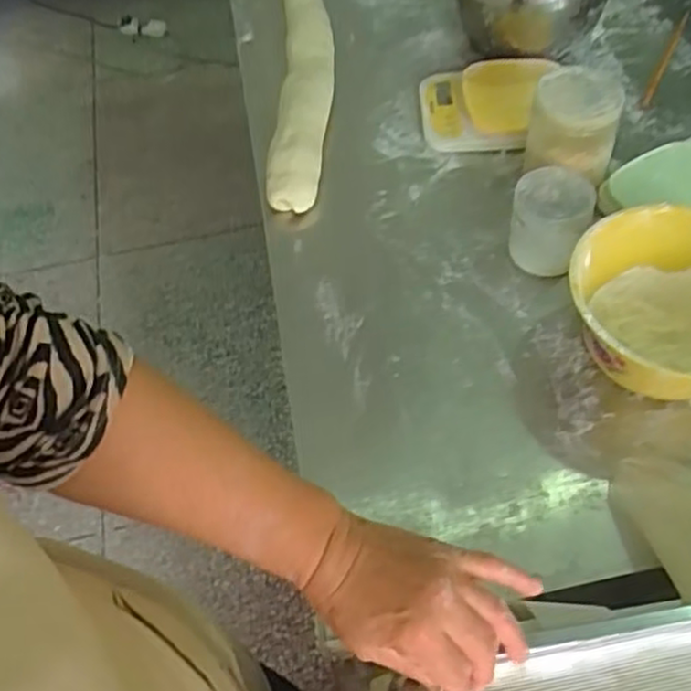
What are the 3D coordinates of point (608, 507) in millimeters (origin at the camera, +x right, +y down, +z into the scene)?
(234, 145, 624)

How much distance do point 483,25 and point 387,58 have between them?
151 millimetres

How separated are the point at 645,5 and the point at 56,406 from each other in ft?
3.483

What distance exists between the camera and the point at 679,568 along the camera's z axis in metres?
0.583

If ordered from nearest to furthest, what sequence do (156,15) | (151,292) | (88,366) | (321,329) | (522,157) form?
(88,366) → (321,329) → (522,157) → (151,292) → (156,15)

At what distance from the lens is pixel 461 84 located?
95.1 cm

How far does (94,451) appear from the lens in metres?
0.382

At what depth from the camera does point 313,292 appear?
0.808 meters

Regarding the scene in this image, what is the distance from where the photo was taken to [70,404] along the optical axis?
14.76 inches

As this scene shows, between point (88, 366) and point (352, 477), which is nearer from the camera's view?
point (88, 366)

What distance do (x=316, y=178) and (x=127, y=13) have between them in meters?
1.893

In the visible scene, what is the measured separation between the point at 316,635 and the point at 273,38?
1.010 m

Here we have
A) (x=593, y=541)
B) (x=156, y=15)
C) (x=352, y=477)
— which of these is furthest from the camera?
(x=156, y=15)

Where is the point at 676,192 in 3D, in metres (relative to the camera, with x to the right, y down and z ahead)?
(0.379, -0.175, 0.809)

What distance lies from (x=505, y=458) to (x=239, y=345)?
1.130 meters

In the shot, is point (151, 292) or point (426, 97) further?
point (151, 292)

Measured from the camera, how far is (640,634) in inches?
19.01

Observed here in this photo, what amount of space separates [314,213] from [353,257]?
0.082 metres

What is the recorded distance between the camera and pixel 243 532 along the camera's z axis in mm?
427

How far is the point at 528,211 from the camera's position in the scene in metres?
0.748

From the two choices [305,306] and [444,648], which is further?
[305,306]

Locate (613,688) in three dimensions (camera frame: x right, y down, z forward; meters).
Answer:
(0.182, 0.233, 0.471)

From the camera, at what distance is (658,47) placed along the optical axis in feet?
3.257
